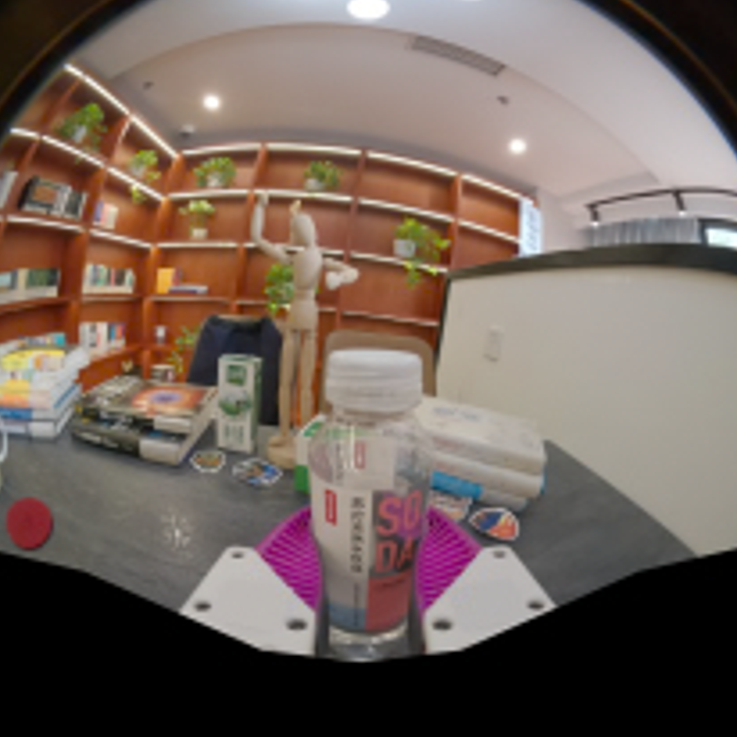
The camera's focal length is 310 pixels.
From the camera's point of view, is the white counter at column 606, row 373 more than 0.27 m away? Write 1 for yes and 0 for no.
1
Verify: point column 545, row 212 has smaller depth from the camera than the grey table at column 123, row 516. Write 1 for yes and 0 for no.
0
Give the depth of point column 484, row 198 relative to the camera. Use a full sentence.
The camera sees point column 484, row 198 at a depth of 2.29 m.
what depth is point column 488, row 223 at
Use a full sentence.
The distance from the camera to point column 488, row 223 is 2.34 m.
